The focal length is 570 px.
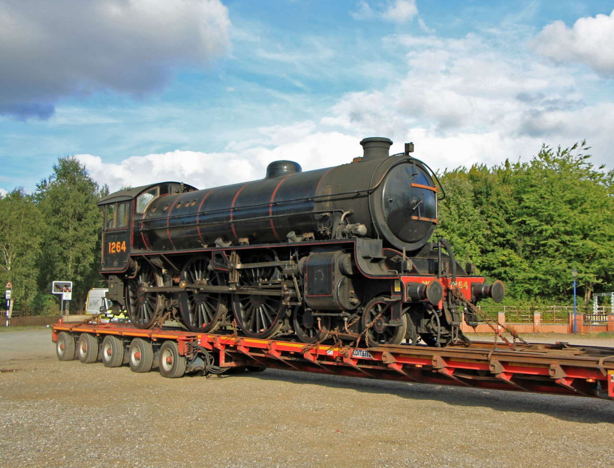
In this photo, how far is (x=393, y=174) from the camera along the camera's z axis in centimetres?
1028

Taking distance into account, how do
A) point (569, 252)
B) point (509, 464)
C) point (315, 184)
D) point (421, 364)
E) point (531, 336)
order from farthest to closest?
1. point (569, 252)
2. point (531, 336)
3. point (315, 184)
4. point (421, 364)
5. point (509, 464)

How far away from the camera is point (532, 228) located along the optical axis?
29.8 m

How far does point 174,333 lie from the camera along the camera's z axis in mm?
12188

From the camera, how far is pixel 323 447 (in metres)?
6.48

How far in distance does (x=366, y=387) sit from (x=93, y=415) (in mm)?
4771

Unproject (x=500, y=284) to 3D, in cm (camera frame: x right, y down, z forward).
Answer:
(346, 90, 1027)

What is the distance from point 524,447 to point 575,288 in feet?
83.5

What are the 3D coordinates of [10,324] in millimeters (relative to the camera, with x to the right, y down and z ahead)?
(-17176, 5243, 33219)

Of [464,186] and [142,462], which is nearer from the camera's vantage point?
[142,462]

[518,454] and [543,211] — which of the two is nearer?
[518,454]

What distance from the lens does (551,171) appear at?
30.6 metres

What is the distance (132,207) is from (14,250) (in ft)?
87.0

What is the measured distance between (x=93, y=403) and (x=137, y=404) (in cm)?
77

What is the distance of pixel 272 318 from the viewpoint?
11.6 metres

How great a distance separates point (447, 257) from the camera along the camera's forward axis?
1111 cm

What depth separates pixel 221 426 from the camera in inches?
297

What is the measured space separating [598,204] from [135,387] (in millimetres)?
26866

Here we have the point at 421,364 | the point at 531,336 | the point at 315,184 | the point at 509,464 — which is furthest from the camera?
the point at 531,336

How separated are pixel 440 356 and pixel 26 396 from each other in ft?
23.6

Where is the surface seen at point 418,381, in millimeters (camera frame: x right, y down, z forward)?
(1761, 2337, 9047)

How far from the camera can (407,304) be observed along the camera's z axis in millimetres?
9469

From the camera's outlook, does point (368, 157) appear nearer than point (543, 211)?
Yes
